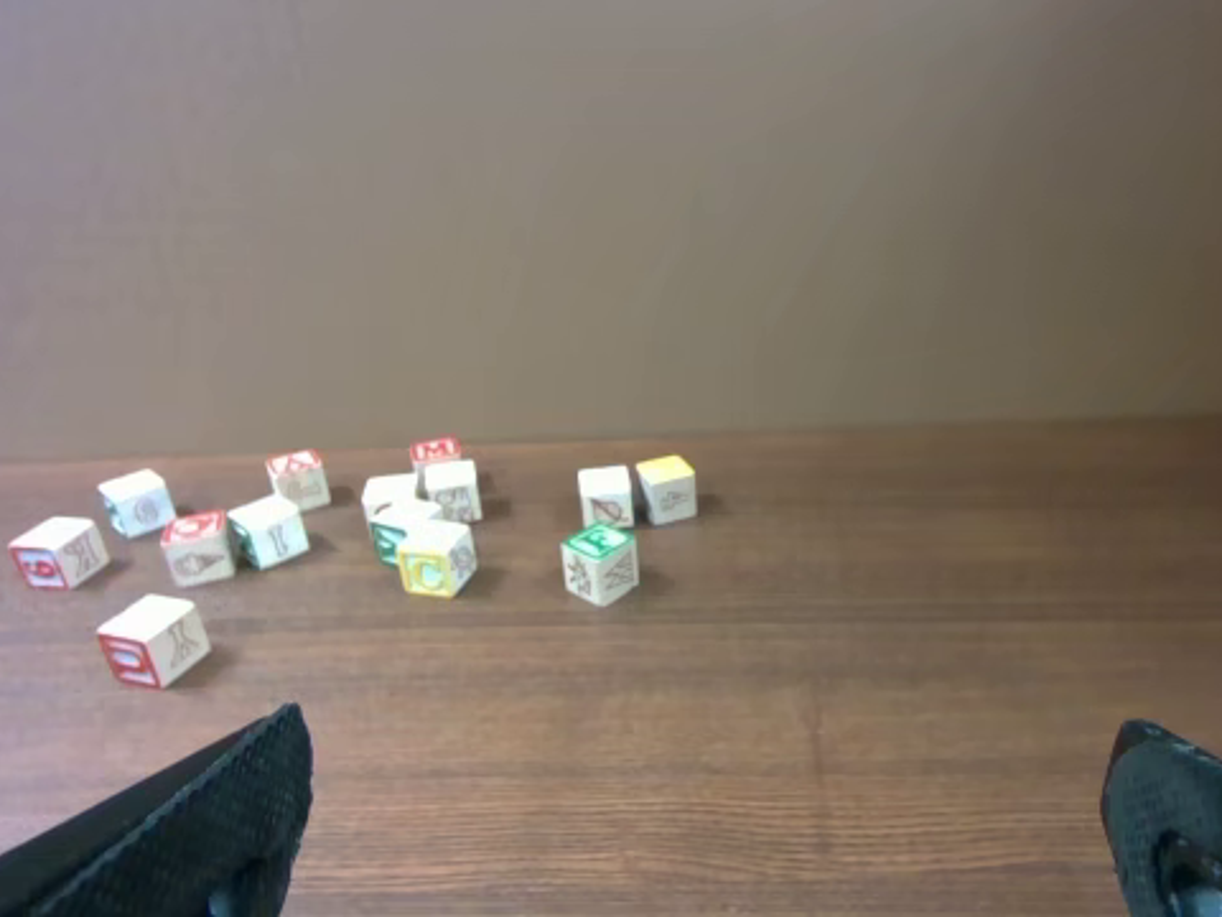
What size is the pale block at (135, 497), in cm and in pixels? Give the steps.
Actual size ≈ 3.8 cm
Endpoints: (128, 474), (147, 532)
Apparent size = √((147 − 128)² + (532 − 474)²) = 61 px
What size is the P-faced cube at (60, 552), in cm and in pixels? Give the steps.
Actual size ≈ 4.1 cm
Endpoints: (43, 522), (78, 584)
Apparent size = √((78 − 43)² + (584 − 522)²) = 71 px
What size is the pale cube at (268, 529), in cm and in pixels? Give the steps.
Actual size ≈ 3.9 cm
Endpoints: (257, 499), (281, 561)
Apparent size = √((281 − 257)² + (561 − 499)²) = 66 px
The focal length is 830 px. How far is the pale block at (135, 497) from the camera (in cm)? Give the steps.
Distance from the camera = focal length × actual size ÷ apparent size = 830 × 3.8 ÷ 61 = 51.7 cm
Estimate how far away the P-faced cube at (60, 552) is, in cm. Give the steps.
Distance from the camera = focal length × actual size ÷ apparent size = 830 × 4.1 ÷ 71 = 47.9 cm
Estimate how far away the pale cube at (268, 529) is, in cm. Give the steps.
Distance from the camera = focal length × actual size ÷ apparent size = 830 × 3.9 ÷ 66 = 49.0 cm
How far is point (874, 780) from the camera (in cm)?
32.8
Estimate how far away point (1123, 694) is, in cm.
37.0
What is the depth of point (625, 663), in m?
0.396
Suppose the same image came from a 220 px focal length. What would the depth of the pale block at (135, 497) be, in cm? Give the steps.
Distance from the camera = focal length × actual size ÷ apparent size = 220 × 3.8 ÷ 61 = 13.7 cm
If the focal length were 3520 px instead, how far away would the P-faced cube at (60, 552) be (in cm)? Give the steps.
Distance from the camera = focal length × actual size ÷ apparent size = 3520 × 4.1 ÷ 71 = 203.3 cm
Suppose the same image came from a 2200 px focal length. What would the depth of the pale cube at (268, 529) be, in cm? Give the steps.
Distance from the camera = focal length × actual size ÷ apparent size = 2200 × 3.9 ÷ 66 = 130.0 cm
